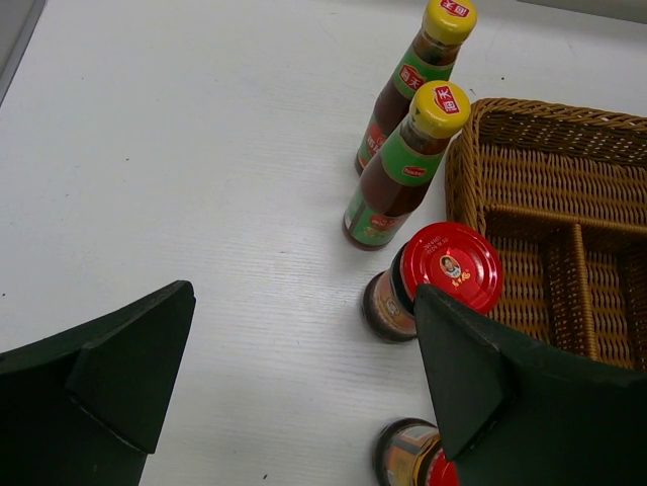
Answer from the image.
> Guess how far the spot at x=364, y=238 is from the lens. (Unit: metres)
0.366
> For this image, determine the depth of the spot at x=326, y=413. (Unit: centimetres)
33.6
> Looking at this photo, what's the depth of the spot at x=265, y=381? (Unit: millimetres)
339
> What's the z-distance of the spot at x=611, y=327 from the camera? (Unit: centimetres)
38.3
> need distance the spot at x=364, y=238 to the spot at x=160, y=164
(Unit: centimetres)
21.7
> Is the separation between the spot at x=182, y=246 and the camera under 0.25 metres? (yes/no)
no
